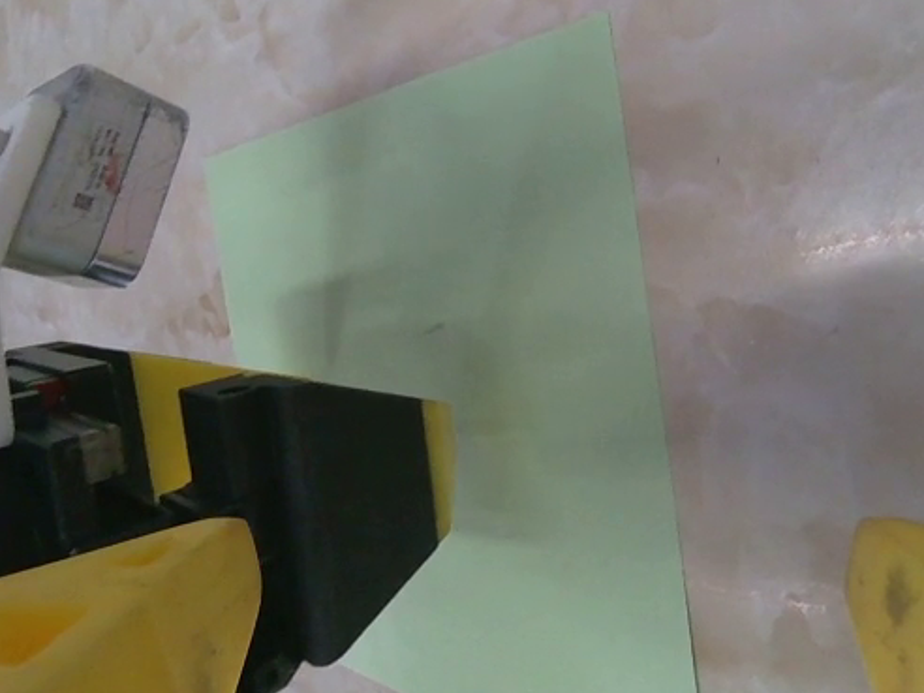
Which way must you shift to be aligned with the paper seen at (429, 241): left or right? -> left
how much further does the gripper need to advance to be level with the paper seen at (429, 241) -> 12.6 cm
